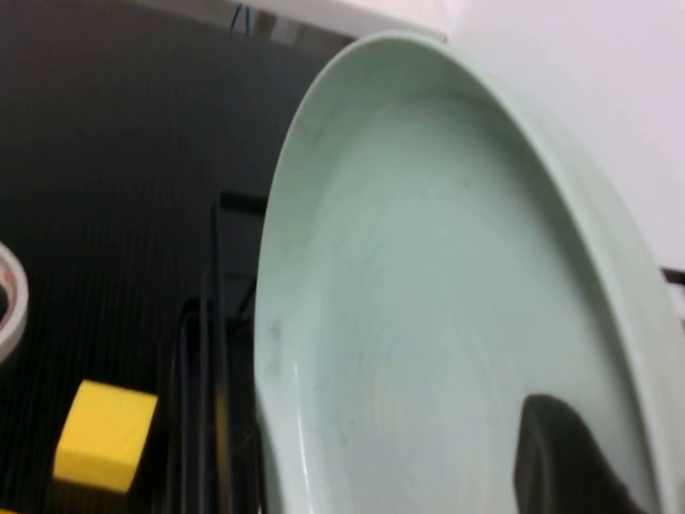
Along the camera's viewing axis, the plate @ (428,311) is twenty-one centimetres out.
In this image, the depth of the point at (432,240) is roughly twenty-one centimetres.
As the crow flies, the point at (152,198) to the plate @ (428,311) is twenty-two centimetres.
Measured from the camera, the farther of the point at (379,155) and the point at (683,108) is the point at (683,108).
The distance between the lens and the point at (88,136) is thirty-eight centimetres.
Between the point at (364,479) and the point at (487,198), the greater distance from the camera belongs to the point at (364,479).
Going straight from the point at (683,108) to the point at (364,479) covers thirty-four centimetres.
The point at (152,198) appears at a camera distance of thirty-seven centimetres.
